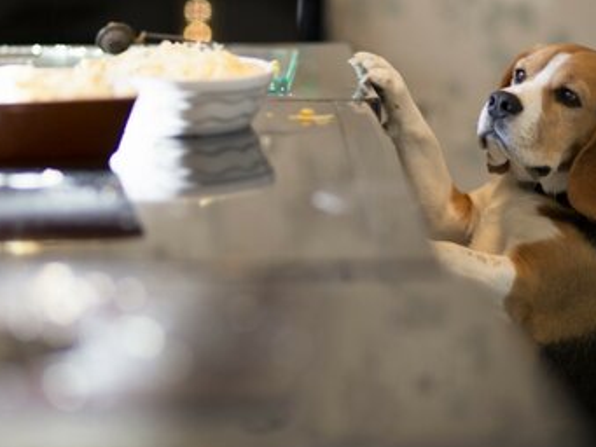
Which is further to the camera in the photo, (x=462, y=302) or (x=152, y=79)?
(x=152, y=79)

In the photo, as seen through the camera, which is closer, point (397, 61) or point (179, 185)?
point (179, 185)

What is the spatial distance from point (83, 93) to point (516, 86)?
2.88 feet

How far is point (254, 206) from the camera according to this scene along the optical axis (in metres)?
1.07

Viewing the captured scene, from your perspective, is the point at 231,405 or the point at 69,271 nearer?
the point at 231,405

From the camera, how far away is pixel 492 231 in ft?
6.22

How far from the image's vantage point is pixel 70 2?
12.2 feet

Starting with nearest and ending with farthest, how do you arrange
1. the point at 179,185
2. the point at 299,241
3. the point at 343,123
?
the point at 299,241 → the point at 179,185 → the point at 343,123

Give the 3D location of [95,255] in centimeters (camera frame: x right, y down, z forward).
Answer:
(-12, 2, 94)

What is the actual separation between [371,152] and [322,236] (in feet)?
1.07

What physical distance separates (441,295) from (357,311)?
0.05 m

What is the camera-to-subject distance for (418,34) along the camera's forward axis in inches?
159

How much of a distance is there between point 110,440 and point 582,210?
1250mm

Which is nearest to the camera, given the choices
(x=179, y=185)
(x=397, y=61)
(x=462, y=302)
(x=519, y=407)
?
(x=519, y=407)

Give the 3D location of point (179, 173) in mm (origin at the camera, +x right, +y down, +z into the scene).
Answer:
(-92, -39, 1208)

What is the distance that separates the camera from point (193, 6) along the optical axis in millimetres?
1990

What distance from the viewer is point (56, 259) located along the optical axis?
929mm

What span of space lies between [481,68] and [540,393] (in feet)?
11.3

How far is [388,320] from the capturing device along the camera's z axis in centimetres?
79

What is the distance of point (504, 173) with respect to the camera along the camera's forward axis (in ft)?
6.57

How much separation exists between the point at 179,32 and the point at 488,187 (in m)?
1.81

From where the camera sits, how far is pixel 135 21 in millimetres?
3756

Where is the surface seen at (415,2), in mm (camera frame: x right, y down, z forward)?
(305, -575, 4033)
